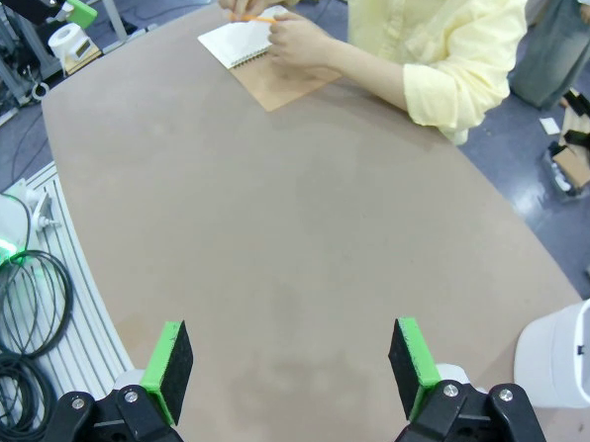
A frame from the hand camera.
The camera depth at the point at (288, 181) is 53.0 centimeters.
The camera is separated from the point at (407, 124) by 57.8 centimeters.
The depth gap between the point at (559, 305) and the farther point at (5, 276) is 14.0 centimeters.
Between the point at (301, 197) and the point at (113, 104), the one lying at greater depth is the point at (113, 104).
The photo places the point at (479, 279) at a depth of 46.4 centimeters.
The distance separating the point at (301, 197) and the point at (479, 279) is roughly 28.5 centimeters.
